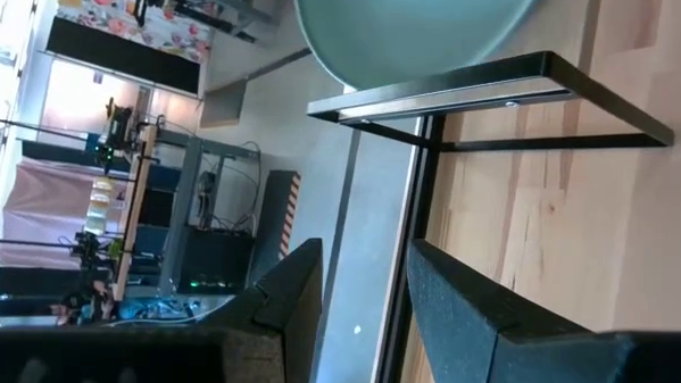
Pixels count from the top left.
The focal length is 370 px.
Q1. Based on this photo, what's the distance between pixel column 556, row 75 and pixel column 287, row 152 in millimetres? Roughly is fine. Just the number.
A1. 2561

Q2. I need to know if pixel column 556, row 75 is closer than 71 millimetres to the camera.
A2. no

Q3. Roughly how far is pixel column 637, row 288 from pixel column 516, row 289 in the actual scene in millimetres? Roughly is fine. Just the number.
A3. 88

